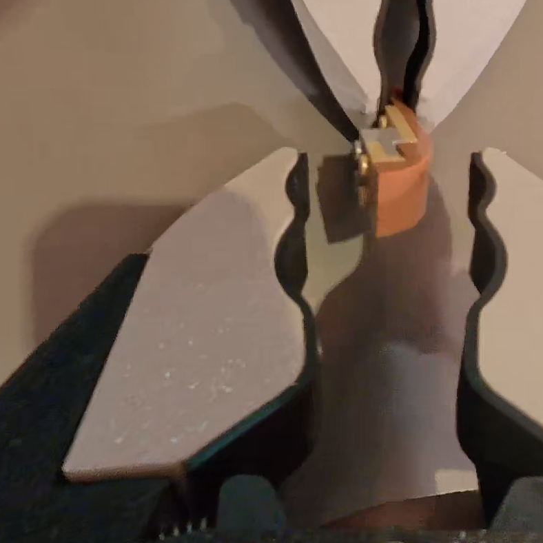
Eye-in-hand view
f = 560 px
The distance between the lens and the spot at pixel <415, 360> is 160 millimeters.
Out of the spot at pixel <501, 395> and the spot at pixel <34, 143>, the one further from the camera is the spot at pixel <34, 143>.
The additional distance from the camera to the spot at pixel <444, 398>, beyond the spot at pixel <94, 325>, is 71 millimeters.
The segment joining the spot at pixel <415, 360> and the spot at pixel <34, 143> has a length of 121 millimeters.
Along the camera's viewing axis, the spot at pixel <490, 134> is 172 millimeters out.
